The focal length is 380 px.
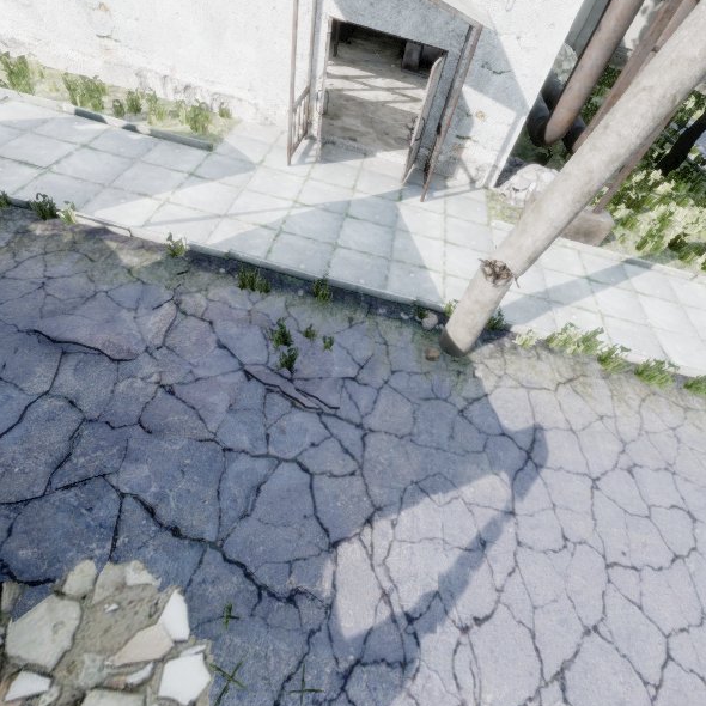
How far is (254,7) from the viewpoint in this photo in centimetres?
752

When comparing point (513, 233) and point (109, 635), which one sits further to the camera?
point (513, 233)

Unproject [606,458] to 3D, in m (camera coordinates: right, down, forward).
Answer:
(3.36, 1.40, 4.97)

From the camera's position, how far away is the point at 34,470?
3.72 meters

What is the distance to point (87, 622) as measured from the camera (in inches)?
121

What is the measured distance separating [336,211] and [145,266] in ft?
11.7

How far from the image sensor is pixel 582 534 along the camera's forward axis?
14.0 feet

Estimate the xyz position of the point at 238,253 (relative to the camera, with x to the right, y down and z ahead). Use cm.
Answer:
(-176, -154, 599)

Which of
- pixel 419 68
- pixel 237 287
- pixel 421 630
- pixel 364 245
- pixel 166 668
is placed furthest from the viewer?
pixel 419 68

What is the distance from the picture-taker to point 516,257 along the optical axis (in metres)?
4.24

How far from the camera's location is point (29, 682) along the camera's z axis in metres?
2.75

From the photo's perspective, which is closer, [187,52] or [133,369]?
[133,369]

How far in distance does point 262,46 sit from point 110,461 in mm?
8446

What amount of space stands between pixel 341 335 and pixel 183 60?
7.61 metres

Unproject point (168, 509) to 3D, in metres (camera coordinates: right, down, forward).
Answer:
(-1.77, 1.50, 3.72)

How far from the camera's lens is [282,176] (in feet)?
25.9

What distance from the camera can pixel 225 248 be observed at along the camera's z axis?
6220mm

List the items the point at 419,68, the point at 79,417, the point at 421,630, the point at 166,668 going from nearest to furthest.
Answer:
the point at 166,668 < the point at 421,630 < the point at 79,417 < the point at 419,68

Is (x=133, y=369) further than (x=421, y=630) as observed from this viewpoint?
Yes

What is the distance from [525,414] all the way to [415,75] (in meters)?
13.3

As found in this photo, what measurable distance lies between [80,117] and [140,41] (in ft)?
7.06

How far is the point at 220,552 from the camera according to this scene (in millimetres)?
3589

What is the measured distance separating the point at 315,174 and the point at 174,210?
3.07 metres
